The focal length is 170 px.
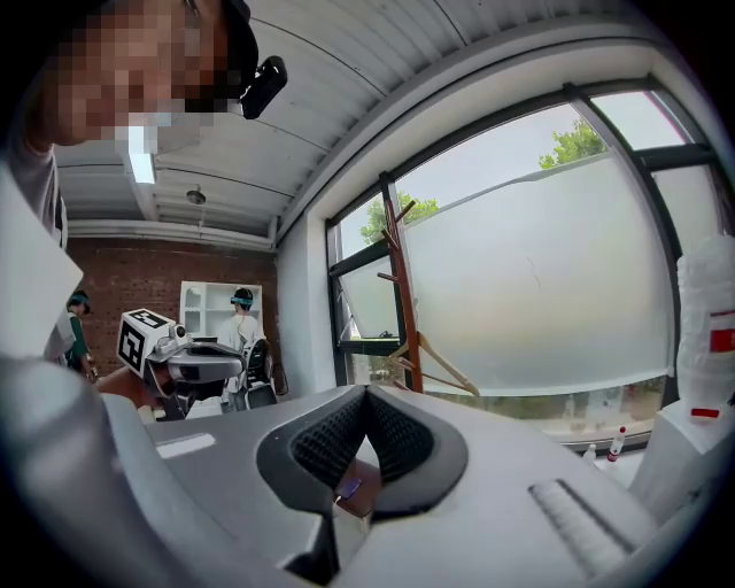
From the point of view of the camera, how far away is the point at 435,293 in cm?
114.5

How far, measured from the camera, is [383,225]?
1505 millimetres

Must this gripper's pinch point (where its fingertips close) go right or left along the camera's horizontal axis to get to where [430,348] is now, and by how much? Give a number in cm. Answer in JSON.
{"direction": "right", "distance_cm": 19.9}

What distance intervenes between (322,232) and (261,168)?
3.170 ft

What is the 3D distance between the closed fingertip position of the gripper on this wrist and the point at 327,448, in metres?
0.047

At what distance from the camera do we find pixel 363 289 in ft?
5.547

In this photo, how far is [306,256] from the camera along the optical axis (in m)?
1.788

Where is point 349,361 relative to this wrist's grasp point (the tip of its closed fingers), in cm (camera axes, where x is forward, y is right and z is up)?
(172.0, -18.3, -64.7)

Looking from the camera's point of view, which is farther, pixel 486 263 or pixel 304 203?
pixel 304 203

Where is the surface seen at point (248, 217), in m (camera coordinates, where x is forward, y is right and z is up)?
(2.073, -1.691, 1.137)

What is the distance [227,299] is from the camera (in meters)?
1.854

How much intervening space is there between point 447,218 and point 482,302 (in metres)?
0.603

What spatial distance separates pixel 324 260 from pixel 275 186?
3.470 ft

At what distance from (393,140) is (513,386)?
183.2 cm

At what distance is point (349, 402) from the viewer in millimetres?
86

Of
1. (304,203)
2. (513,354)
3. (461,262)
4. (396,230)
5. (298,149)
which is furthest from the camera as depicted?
(304,203)

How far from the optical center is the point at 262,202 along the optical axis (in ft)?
6.106

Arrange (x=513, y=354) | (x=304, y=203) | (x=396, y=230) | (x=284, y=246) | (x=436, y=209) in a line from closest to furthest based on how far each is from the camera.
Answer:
(x=396, y=230) < (x=513, y=354) < (x=436, y=209) < (x=304, y=203) < (x=284, y=246)

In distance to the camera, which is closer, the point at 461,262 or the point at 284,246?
the point at 461,262

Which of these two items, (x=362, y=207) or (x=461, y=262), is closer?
(x=461, y=262)

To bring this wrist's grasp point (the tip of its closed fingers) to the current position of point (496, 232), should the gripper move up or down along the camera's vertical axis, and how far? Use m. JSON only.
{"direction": "up", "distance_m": 0.432}

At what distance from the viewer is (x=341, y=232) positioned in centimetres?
199.0

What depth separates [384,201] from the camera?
1.370 metres

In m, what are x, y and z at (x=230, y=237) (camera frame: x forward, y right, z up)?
(1.844, -1.772, 0.778)

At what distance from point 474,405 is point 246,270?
9.837 feet

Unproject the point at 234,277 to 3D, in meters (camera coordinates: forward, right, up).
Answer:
(2.098, -1.865, 0.280)

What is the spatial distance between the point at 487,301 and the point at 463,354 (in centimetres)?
36.4
